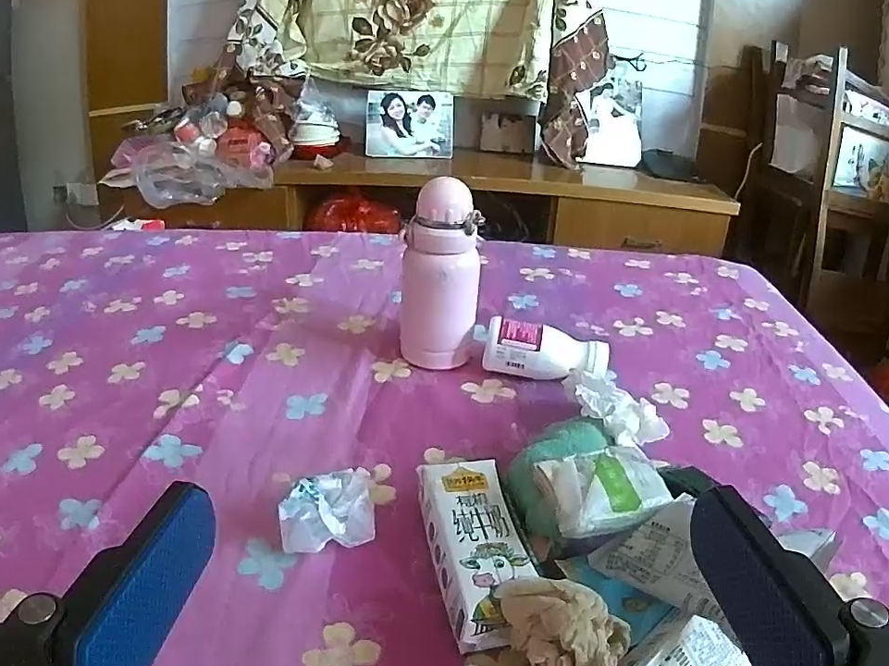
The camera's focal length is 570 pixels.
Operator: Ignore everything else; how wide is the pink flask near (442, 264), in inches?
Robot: 2.6 inches
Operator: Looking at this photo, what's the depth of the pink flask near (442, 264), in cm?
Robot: 47.0 centimeters
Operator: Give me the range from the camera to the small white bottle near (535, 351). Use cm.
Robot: 48.3 centimeters
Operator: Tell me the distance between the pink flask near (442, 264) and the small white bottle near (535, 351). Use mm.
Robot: 108 millimeters
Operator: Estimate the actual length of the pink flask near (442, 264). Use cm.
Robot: 16.8 centimeters
